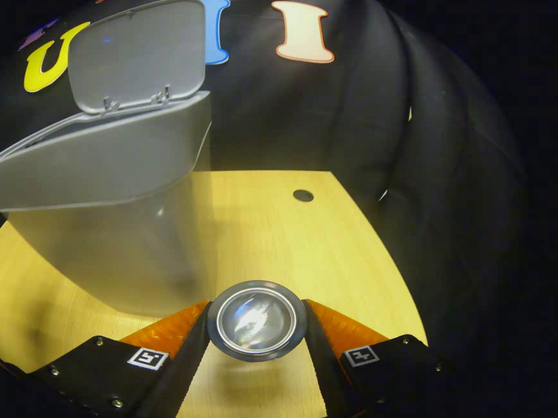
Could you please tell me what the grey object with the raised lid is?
It appears to be a small plastic bin.
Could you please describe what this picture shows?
A gripper with black and orange fingers holds a round, shiny object above a light wooden surface, beside a grey bin with its lid open and in front of a dark backdrop with colourful letter-like shapes.
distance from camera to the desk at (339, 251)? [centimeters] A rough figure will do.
The camera sees the desk at (339, 251) at a depth of 36 cm.
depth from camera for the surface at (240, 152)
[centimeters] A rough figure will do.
The depth of the surface at (240, 152) is 52 cm.
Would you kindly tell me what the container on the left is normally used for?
It is normally used for holding rubbish until it is emptied.
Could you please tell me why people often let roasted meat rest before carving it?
Resting helps the meat keep more of its juices when it is cut.
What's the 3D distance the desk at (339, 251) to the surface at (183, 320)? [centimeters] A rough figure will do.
The distance of the desk at (339, 251) from the surface at (183, 320) is about 31 cm.
